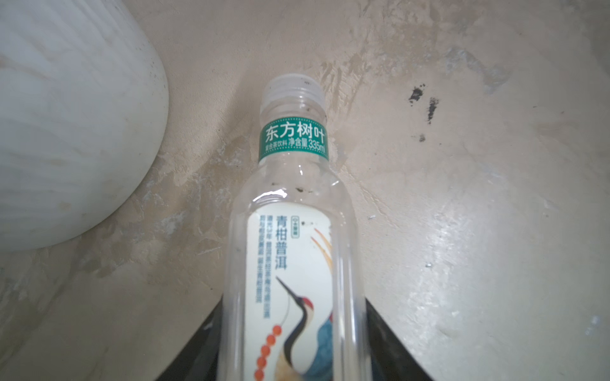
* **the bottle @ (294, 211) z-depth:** 8.1 cm
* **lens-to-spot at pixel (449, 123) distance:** 18.4 cm
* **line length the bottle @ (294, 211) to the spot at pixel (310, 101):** 6.2 cm
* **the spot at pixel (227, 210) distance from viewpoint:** 17.5 cm
